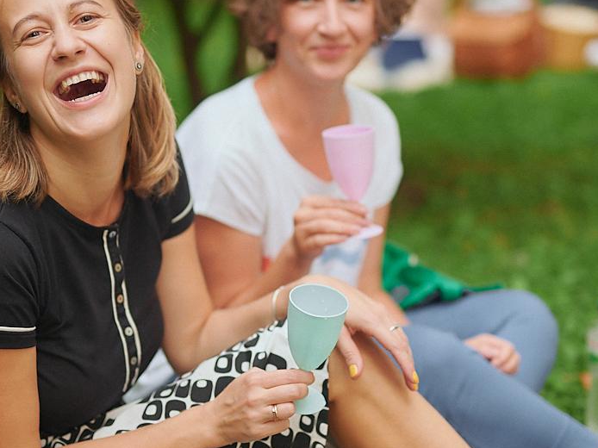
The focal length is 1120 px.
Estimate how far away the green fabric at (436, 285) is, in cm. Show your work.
Edge pixels: (386, 243), (501, 288)
True size ≈ 35.1 cm
Apparent size = √((501 - 386)² + (288 - 243)²) = 123 px
Depth = focal length · true size / apparent size = 1120 · 35.1 / 123 = 319.6 cm
